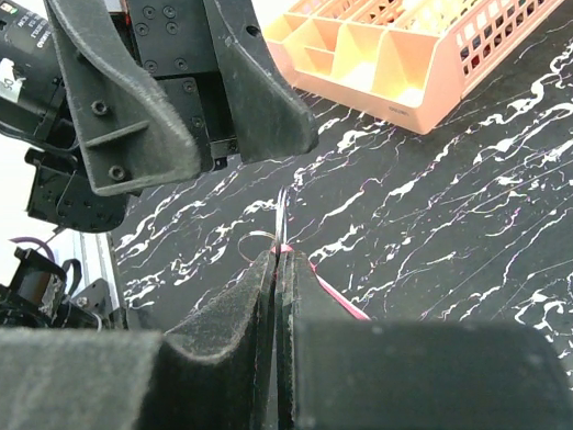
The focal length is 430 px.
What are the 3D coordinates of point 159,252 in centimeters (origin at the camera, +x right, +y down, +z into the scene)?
(-17.1, 5.1, 59.0)

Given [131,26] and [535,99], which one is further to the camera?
[535,99]

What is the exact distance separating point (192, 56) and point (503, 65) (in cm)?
43.0

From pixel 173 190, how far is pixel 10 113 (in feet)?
1.343

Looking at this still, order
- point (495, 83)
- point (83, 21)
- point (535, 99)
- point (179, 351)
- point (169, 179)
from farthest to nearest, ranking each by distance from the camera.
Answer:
point (495, 83), point (535, 99), point (83, 21), point (169, 179), point (179, 351)

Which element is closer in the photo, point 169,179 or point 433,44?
point 169,179

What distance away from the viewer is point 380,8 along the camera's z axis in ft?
1.963

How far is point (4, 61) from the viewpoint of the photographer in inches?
9.61

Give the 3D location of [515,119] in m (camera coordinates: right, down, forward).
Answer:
(0.242, -0.101, 0.443)

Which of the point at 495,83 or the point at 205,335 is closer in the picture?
the point at 205,335

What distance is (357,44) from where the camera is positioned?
56.9cm

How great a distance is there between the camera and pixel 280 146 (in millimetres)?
185

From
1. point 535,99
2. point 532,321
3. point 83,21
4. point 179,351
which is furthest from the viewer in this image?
point 535,99

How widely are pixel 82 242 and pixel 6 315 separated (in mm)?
295

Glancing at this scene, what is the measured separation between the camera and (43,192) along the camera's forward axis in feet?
0.998

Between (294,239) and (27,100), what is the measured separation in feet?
0.972

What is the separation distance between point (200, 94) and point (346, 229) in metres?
0.268

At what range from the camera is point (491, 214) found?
1.272ft

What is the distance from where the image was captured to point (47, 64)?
248 mm

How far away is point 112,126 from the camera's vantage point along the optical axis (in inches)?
7.61

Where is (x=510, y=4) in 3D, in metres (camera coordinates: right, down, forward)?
(0.257, -0.241, 0.477)

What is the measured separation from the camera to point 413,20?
51.8 centimetres
